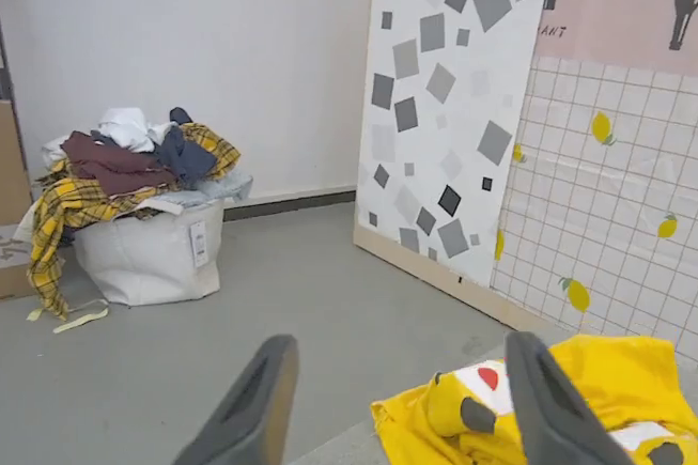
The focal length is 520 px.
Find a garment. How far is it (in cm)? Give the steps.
Pixel: (124, 169)
Endpoints: (66, 155), (168, 186)
Size in the image = √((168 − 66)² + (186 − 155)²) = 107 px
Physical size ≈ 21.5 cm
Distance = focal length × physical size / size in the image = 520 × 21.5 / 107 = 104.5 cm
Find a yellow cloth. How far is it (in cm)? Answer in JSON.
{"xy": [443, 423], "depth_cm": 36.4}
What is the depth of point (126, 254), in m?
1.194
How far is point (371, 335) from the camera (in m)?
1.241
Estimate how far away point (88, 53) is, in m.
1.313
